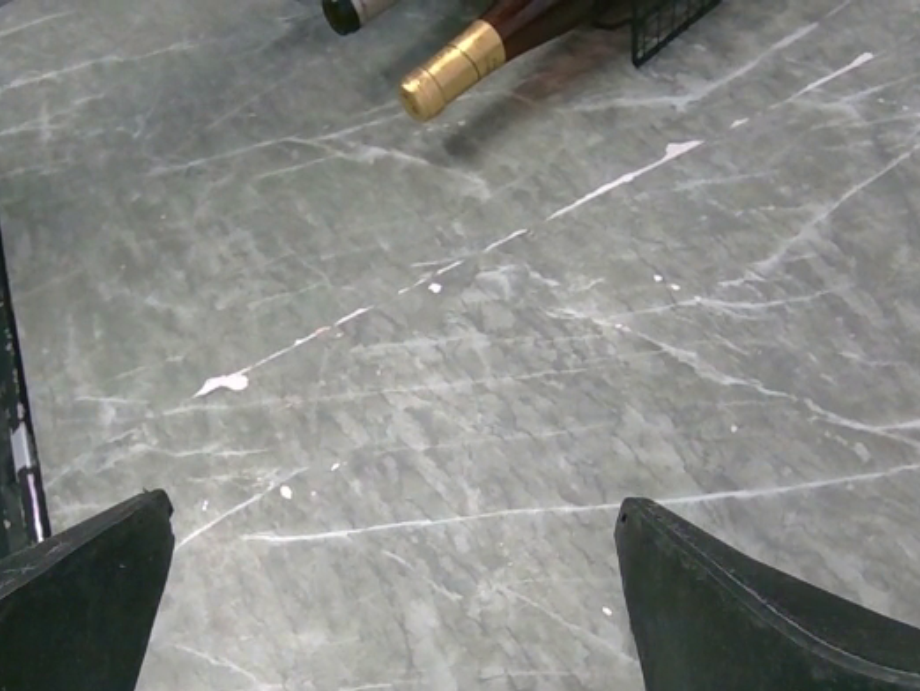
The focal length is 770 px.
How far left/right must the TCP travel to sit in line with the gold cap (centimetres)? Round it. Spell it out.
Right: three centimetres.
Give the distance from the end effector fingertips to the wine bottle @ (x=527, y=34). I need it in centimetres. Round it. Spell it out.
Forty centimetres.
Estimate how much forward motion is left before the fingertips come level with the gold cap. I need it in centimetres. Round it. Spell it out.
Thirty-six centimetres.
